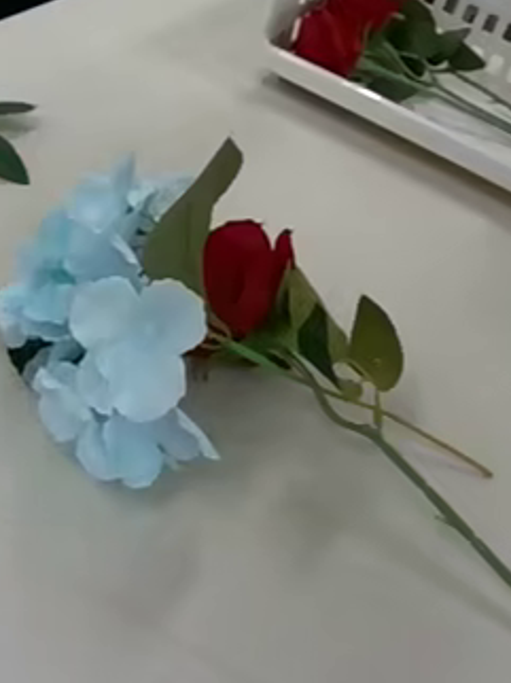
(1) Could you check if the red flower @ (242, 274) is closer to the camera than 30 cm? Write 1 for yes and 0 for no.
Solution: 0
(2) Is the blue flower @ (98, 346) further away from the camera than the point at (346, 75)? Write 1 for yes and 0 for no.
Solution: 0
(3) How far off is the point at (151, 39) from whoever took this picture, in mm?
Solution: 774
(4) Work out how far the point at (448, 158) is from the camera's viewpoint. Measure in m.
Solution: 0.722
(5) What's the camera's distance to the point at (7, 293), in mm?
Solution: 432
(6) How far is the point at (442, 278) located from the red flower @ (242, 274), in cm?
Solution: 21.2
